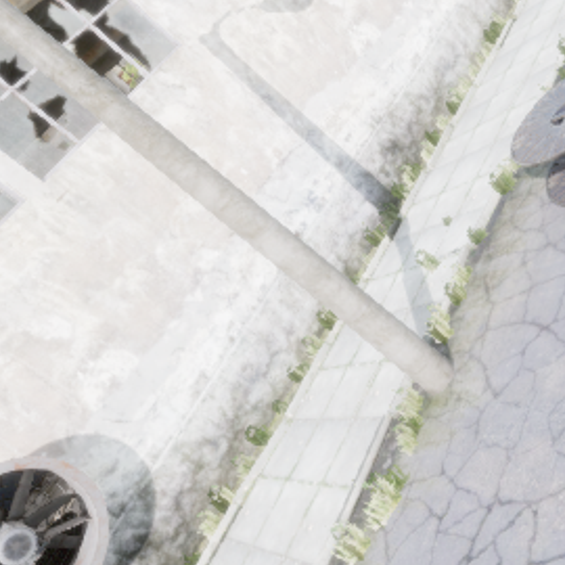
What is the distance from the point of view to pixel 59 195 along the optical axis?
450 inches

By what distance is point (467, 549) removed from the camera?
6540 millimetres

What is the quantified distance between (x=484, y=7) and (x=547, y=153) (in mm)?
10468

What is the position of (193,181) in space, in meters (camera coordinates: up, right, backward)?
(1.13, -0.90, -7.53)

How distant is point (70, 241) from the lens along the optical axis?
37.4 ft

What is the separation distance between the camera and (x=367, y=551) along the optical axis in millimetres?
7848

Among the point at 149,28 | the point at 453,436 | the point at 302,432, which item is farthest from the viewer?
the point at 149,28

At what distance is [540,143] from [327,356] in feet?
18.1

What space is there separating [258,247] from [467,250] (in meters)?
3.93

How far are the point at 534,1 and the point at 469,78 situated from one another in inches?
111

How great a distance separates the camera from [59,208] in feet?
37.4

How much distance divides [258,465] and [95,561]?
258cm

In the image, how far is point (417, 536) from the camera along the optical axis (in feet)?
23.8

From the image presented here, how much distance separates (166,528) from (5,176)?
5.96 metres

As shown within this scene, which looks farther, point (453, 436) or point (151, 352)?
point (151, 352)

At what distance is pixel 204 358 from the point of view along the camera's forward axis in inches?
474

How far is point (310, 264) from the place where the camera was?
7908 mm

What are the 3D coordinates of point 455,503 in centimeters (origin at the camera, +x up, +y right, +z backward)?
(-230, 186, -708)

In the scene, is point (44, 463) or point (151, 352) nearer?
point (44, 463)

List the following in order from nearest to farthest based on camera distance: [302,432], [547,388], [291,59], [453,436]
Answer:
[547,388]
[453,436]
[302,432]
[291,59]

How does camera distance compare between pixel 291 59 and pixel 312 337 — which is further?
pixel 291 59

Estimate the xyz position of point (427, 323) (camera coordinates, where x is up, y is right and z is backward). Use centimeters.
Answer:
(-54, 204, -910)

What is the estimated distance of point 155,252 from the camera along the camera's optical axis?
11961 mm
